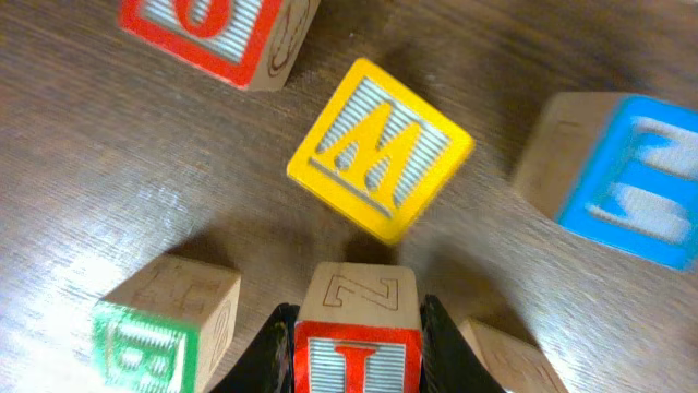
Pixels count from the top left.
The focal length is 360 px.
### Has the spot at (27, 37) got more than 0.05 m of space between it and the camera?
Yes

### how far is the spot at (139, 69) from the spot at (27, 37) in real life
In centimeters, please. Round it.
Somewhere around 3 cm.

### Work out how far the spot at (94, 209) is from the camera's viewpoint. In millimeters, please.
Around 120 mm.

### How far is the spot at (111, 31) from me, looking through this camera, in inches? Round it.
4 in.

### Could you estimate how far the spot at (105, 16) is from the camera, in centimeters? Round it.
The camera is 10 cm from the spot at (105, 16).

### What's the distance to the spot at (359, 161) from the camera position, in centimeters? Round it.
It's roughly 8 cm from the lens.

